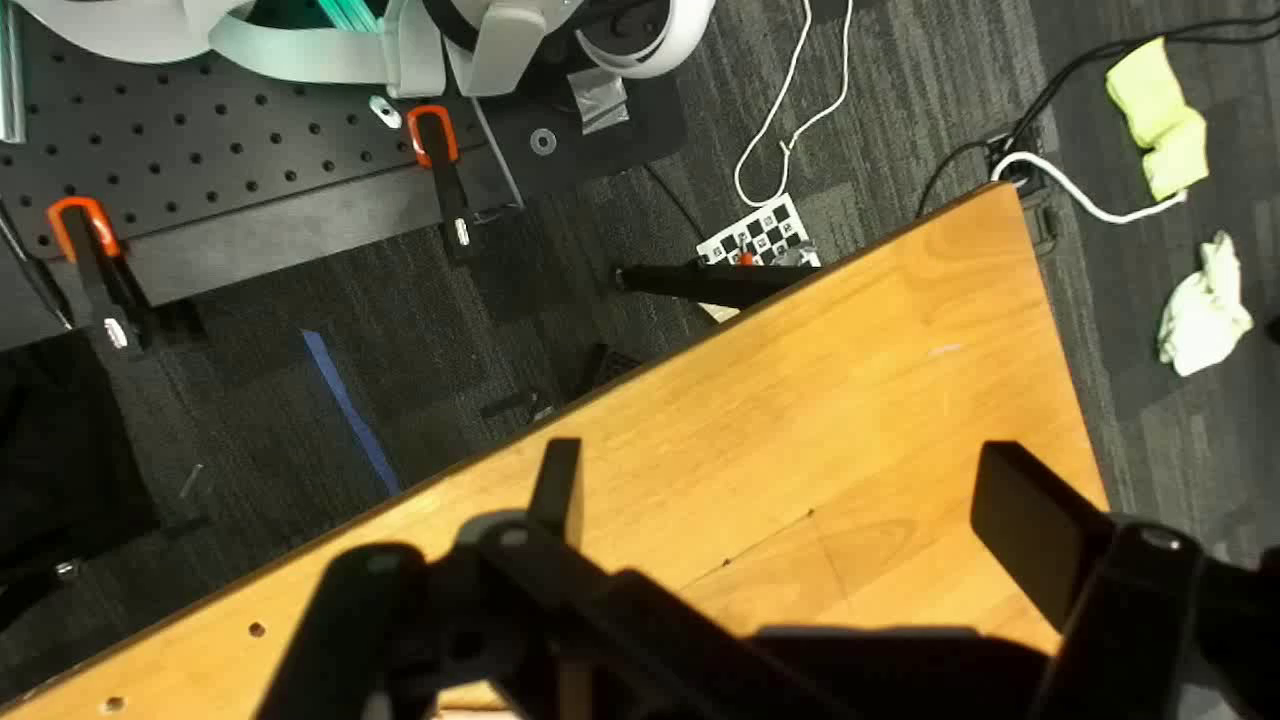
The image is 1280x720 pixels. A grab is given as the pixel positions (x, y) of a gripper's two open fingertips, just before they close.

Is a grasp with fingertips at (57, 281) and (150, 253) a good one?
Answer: Yes

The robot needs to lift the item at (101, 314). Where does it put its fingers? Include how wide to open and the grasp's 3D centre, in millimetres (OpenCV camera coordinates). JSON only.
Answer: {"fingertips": [[76, 289], [140, 269]], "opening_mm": 39, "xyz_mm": [-348, -55, 478]}

